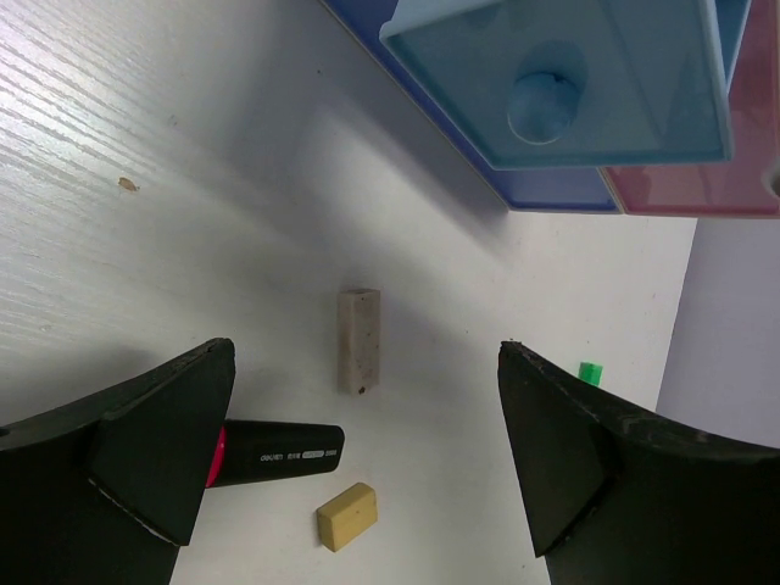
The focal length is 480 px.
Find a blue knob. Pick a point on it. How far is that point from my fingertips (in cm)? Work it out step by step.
Where the fingertips would meet: pixel (363, 351), depth ≈ 14.9 cm
Blue knob: pixel (542, 98), depth ≈ 12.6 cm
Ahead = object depth - fingertip depth = 12.6 - 14.9 = -2.3 cm
Right of the fingertips ≈ 4.8 cm
Down from the fingertips ≈ -6.9 cm
Total distance = √(ahead² + right² + down²) = √((-2.3)² + 4.8² + (-6.9)²) = 8.7 cm
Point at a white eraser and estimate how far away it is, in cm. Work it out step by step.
Location: (358, 305)
Edge pixels: (358, 289), (358, 393)
Size in the image = 393 - 289 = 104 px
Actual size ≈ 5.4 cm
Distance from the camera = focal length × actual size / size in the image = 480 × 5.4 / 104 = 24.9 cm
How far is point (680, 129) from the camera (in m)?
0.130
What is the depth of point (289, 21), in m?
0.204
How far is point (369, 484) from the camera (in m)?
0.282
